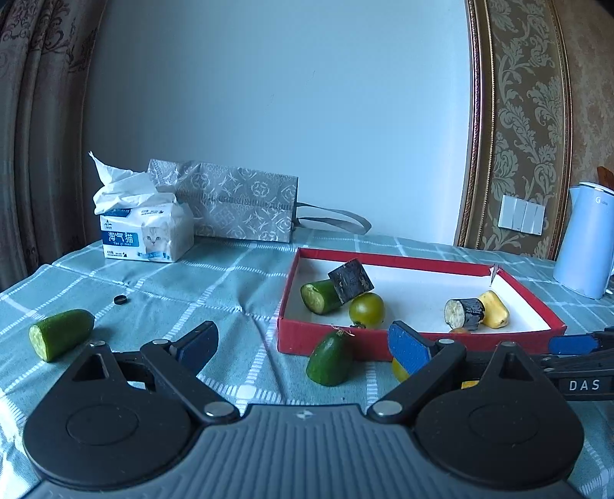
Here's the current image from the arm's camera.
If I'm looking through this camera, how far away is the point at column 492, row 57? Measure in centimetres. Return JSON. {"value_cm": 51.2}
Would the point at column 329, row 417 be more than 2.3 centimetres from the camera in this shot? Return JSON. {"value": true}
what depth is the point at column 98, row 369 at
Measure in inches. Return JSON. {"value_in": 3.0}
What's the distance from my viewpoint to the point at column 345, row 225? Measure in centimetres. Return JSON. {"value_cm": 64.7}
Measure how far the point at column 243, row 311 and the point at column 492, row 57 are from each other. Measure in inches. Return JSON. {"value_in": 33.9}
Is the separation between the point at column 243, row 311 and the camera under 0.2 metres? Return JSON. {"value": false}
